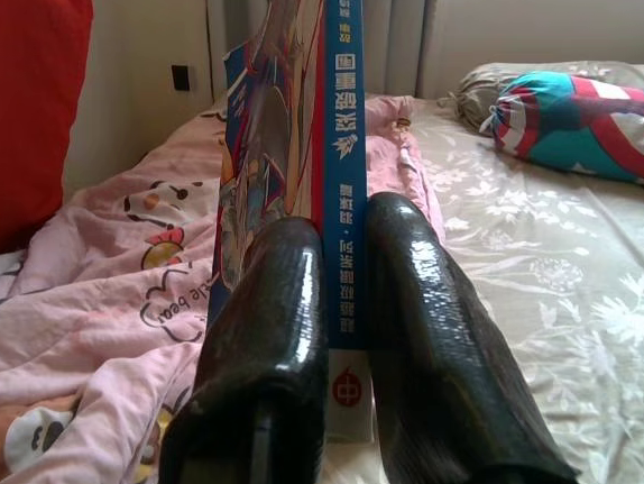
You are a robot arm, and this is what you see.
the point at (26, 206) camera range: 70cm
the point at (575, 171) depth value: 101cm
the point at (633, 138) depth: 92cm
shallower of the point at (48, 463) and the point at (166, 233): the point at (48, 463)
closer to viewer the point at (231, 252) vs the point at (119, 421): the point at (231, 252)
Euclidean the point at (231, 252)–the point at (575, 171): 102cm
